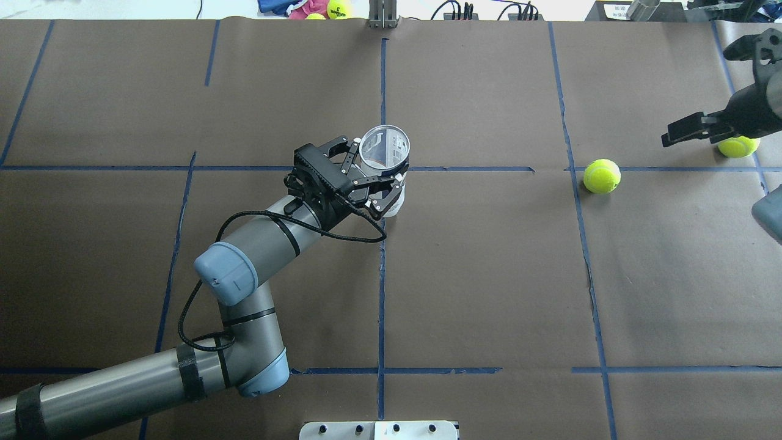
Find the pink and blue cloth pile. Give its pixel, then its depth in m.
(291, 9), 1.159 m
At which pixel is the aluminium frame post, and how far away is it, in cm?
(382, 13), 99.1 cm
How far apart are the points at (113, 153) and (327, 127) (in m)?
0.45
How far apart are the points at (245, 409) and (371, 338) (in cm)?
24.3
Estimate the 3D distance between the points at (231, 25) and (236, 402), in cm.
83.6
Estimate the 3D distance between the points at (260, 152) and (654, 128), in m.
0.86
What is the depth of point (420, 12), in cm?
118.5
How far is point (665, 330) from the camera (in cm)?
78.9
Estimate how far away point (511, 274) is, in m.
0.82
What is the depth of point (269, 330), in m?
0.61
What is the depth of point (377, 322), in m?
0.79
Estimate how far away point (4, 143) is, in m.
0.90
